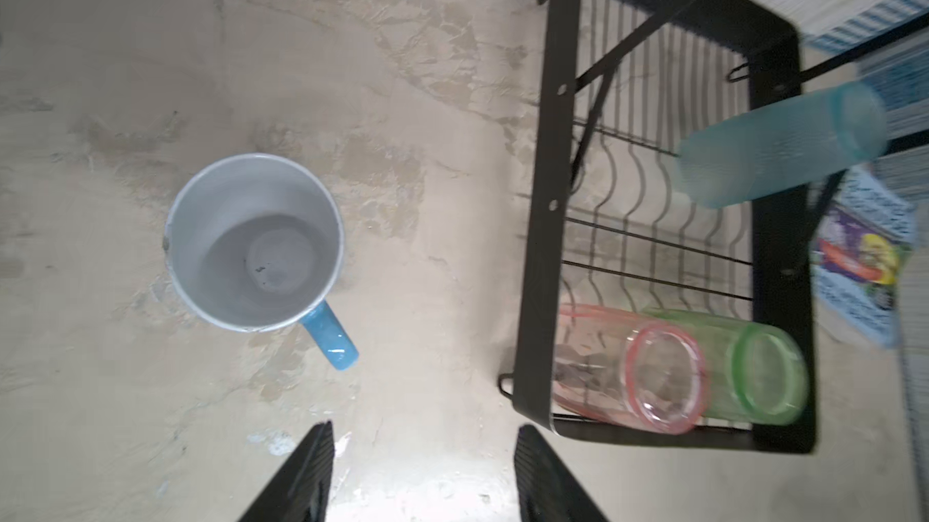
[request] How far should the hand move laterally to line up with the green cup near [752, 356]? Use a full sentence.
[reply] Lining my fingers up with the green cup takes a sideways move of 22.4 centimeters to the right.
[request] What is the remaining forward travel for the fingers to reach the green cup? Use a full sentence.
[reply] The remaining forward travel before the fingers are even with the green cup is 11.7 centimeters.
[request] How much more must the gripper move forward for its fingers to be level with the light-blue mug? Use a full sentence.
[reply] In the gripper's forward direction, the gap from the tips to the light-blue mug measures 17.9 centimeters.
[request] Looking at the image, how far left or right of the fingertips is the light-blue mug? Use a full sentence.
[reply] The left-right offset of the light-blue mug with respect to the end effector is 13.3 centimeters to the left.
